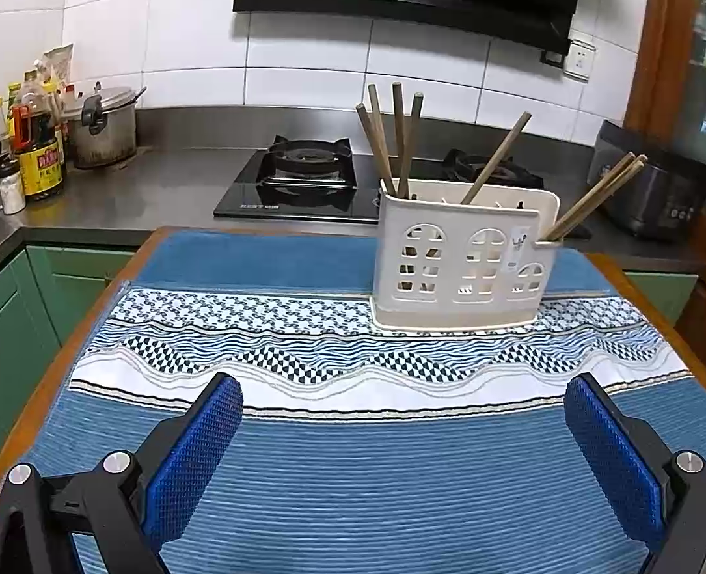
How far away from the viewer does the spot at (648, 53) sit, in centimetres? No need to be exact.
83
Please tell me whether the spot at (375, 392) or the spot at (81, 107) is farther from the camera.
spot at (81, 107)
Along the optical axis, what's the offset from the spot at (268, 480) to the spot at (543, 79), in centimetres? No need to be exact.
70
